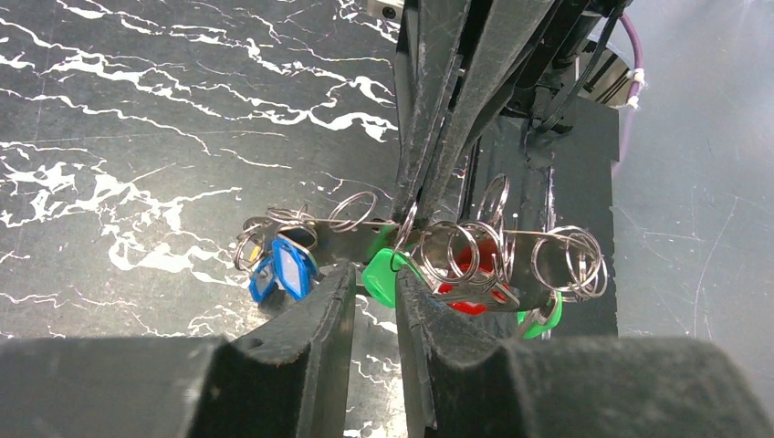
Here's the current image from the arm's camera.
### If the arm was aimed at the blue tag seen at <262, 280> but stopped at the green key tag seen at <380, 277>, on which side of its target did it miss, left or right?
Right

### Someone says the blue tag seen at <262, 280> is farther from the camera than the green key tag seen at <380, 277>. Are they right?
Yes

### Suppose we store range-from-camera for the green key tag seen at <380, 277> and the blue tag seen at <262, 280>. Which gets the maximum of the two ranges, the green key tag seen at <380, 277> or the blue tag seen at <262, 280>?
The blue tag

